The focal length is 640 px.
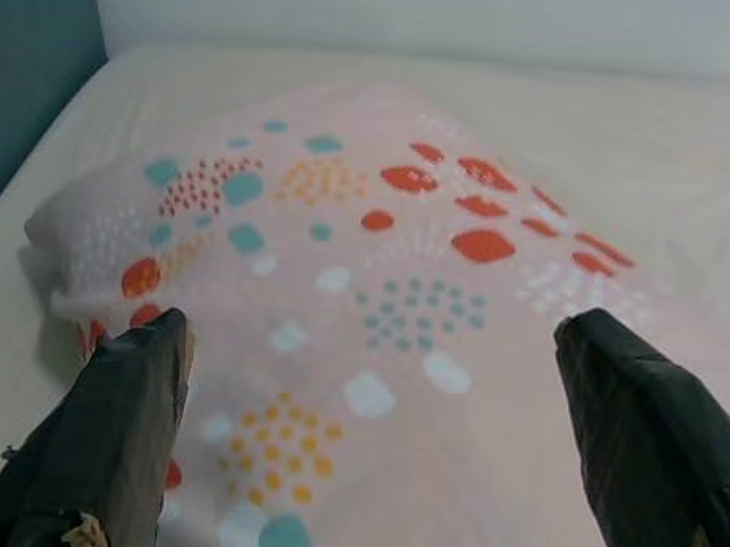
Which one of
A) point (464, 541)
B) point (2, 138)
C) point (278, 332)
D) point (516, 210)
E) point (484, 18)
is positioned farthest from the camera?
point (484, 18)

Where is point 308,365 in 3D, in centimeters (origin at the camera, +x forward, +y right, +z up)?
(31.1, -2.8, -4.4)

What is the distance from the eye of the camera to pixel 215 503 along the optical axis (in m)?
0.28

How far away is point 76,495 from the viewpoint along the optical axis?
64mm

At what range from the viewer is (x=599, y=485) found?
0.09 m

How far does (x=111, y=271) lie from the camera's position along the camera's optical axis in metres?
0.40

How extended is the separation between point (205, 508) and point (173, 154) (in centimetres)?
25.8

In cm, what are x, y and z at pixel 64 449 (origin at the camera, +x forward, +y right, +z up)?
(6.9, -3.3, -1.9)

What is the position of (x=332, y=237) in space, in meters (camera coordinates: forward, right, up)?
(0.369, -0.019, 0.021)

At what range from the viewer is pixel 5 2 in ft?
2.07

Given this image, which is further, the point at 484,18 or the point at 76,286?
the point at 484,18

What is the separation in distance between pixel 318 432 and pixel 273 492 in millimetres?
32

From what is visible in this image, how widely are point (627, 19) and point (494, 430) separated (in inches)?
32.50

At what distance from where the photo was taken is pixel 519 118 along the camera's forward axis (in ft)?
2.70

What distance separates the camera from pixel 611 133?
82.4 centimetres

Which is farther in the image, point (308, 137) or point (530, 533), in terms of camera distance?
point (308, 137)

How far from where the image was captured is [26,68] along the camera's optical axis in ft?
2.25

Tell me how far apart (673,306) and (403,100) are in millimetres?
276

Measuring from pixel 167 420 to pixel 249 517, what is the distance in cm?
19.7

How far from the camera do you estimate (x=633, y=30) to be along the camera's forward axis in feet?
3.04

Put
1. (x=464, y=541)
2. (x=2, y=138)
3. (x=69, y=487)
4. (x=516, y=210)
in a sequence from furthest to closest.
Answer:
(x=2, y=138)
(x=516, y=210)
(x=464, y=541)
(x=69, y=487)

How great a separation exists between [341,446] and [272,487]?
0.04 meters

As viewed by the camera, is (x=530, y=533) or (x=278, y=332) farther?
(x=278, y=332)
